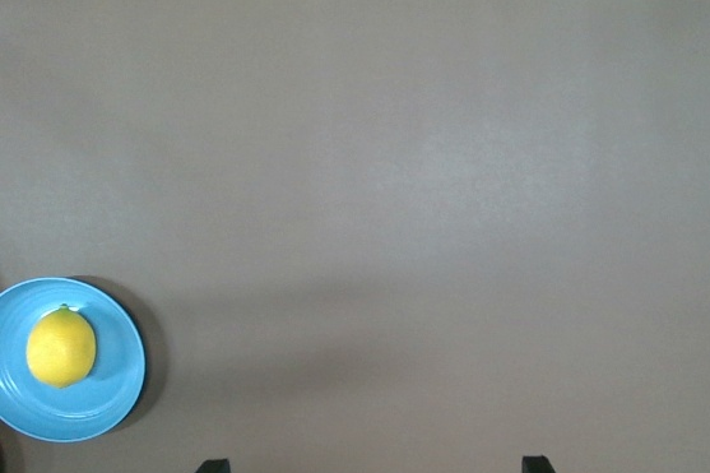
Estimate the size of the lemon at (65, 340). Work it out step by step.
True span ~ 8.3 cm
Opposite edges: (44, 383), (79, 314)
Span in pixels = sqrt((79 - 44)**2 + (383 - 314)**2) = 77 px
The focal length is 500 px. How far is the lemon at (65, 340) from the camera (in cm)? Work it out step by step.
Distance from the camera = focal length * true span / span in pixels = 500 * 8.3 / 77 = 53.9 cm
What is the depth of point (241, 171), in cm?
57.6
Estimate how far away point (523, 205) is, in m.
0.587
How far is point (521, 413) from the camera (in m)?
0.619
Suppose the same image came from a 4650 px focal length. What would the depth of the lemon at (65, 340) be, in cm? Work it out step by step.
Distance from the camera = focal length * true span / span in pixels = 4650 * 8.3 / 77 = 501.2 cm
